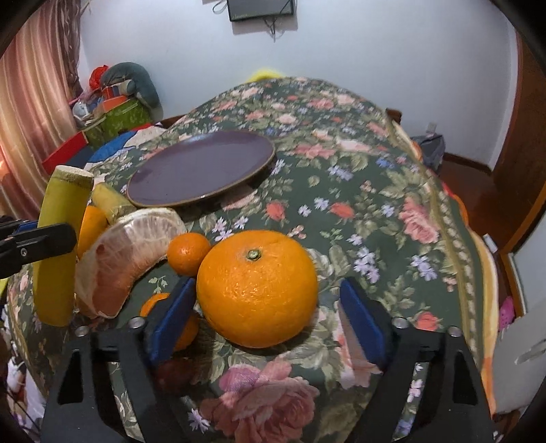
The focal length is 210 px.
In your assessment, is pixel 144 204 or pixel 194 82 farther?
pixel 194 82

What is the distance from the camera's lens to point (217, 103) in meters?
0.518

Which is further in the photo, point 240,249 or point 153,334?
point 240,249

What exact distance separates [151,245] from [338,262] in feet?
0.478

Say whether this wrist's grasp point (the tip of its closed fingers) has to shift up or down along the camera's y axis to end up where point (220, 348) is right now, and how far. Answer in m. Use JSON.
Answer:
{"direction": "down", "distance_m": 0.037}

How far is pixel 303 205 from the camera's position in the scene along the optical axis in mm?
189

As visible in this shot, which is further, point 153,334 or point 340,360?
point 340,360

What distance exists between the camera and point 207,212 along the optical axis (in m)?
0.195

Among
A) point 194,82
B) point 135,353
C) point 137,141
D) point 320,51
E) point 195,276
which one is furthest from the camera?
point 194,82

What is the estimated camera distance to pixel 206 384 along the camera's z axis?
91mm

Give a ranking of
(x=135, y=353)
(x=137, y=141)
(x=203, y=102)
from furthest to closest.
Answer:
(x=203, y=102) → (x=137, y=141) → (x=135, y=353)

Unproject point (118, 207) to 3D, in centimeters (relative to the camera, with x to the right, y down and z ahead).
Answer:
(-15.1, -1.9, 17.5)

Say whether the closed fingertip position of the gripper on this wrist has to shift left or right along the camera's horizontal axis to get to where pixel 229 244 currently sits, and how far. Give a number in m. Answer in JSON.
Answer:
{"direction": "left", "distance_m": 0.020}

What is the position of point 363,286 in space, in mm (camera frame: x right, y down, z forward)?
(69, 43, 136)

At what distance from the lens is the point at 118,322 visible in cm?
11.6

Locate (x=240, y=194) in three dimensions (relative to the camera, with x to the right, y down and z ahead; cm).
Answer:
(-2.6, -3.1, 20.7)

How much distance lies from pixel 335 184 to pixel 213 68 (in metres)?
1.461

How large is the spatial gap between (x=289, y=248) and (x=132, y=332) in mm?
82

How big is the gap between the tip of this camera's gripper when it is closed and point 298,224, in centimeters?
6.3

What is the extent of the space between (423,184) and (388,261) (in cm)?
13.7

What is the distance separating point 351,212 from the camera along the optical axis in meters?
0.185

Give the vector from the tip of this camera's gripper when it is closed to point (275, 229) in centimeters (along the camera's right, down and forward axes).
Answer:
(0.5, -3.4, 3.9)

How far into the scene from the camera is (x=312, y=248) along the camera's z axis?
0.510 feet

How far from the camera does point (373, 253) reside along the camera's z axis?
153mm

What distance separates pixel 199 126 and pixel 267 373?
44.9 centimetres

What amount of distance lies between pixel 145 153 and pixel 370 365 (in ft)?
1.389

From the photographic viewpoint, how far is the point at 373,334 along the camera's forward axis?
69 mm
